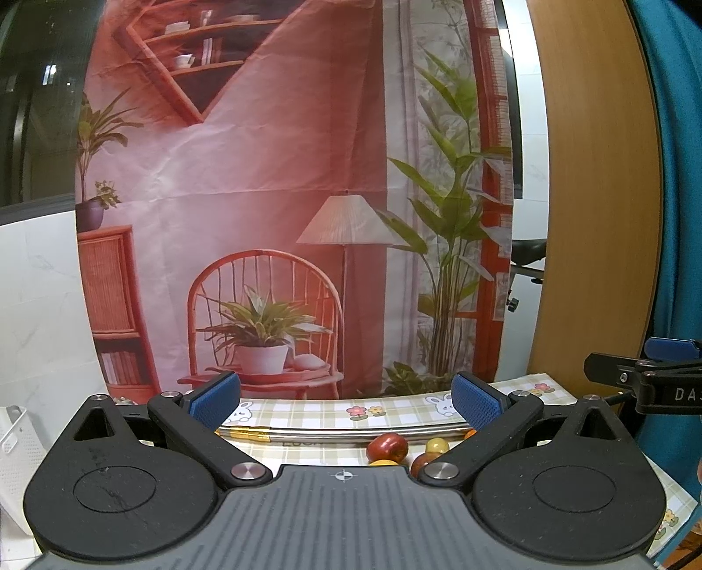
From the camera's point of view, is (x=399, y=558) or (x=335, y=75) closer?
(x=399, y=558)

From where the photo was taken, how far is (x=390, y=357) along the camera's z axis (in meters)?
0.886

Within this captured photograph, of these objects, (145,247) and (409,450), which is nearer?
(409,450)

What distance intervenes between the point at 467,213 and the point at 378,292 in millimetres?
310

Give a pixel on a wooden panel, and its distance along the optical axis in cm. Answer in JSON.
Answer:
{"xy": [592, 197], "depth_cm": 56.2}

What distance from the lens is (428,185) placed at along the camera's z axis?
77.3 cm

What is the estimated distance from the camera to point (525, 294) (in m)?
1.074

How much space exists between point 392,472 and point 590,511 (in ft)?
0.140

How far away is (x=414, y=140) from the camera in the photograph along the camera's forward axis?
2.440ft

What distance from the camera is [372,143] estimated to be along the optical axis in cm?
73.7

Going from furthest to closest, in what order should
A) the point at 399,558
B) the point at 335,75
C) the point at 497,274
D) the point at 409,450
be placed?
the point at 497,274 → the point at 335,75 → the point at 409,450 → the point at 399,558

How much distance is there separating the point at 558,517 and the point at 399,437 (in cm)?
50.7

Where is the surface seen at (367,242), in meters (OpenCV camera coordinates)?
(0.052, -0.131, 0.789)

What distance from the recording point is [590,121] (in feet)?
1.695

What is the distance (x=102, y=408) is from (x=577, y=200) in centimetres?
83.8

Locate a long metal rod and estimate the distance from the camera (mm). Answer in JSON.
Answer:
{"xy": [351, 433], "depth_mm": 556}

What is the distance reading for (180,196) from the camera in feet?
2.311

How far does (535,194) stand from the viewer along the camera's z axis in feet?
3.480

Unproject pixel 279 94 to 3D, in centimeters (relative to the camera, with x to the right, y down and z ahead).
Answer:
(-16.1, -48.5, 67.7)

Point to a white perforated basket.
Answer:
(16,438)
